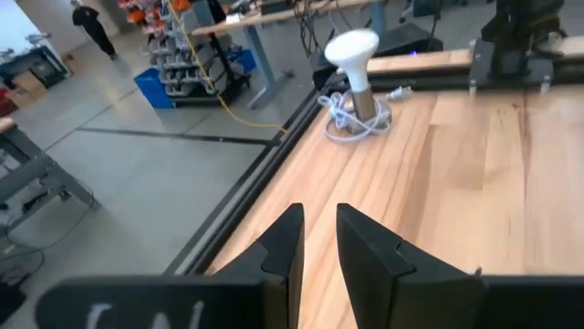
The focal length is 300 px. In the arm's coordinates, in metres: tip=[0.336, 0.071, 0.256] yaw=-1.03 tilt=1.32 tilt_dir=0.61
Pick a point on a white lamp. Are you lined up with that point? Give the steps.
White lamp: pixel (349, 50)
Going straight down, the gripper lands: below the image
Gap right in the image: about 0.067 m
Gap up in the image: about 0.437 m
Image right, in the arm's axes = (cos(yaw), sin(yaw)) = (cos(-1.03), sin(-1.03)) = (0.515, -0.857)
Image up, in the arm's axes = (-sin(yaw), cos(yaw)) = (0.857, 0.515)
Move = gap right * image right + gap up * image up = 0.067 * (0.515, -0.857) + 0.437 * (0.857, 0.515) = (0.409, 0.168) m
Target = tip + move = (0.336, 0.071) + (0.409, 0.168) = (0.745, 0.239) m
Length of the move = sqrt(0.409^2 + 0.168^2) = 0.442 m
Lined up (within 0.02 m)? 0.442 >= 0.02, so no
